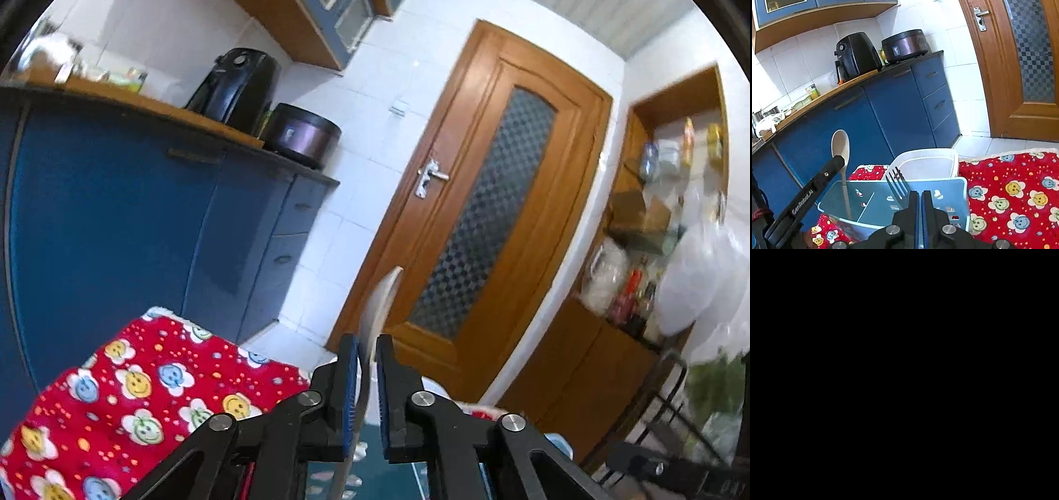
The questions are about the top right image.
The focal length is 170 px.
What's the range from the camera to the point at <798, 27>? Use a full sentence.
The point at <798, 27> has a depth from the camera of 83.7 centimeters.
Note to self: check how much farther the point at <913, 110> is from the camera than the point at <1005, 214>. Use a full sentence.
The depth gap between the point at <1005, 214> and the farther point at <913, 110> is 83.0 centimeters.
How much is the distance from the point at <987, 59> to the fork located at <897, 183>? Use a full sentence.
As the crow flies, the point at <987, 59> to the fork located at <897, 183> is 117.3 centimeters.
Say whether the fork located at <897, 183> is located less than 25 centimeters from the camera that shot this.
yep
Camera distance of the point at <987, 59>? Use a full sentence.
From the viewpoint of this photo, the point at <987, 59> is 106.2 centimeters away.
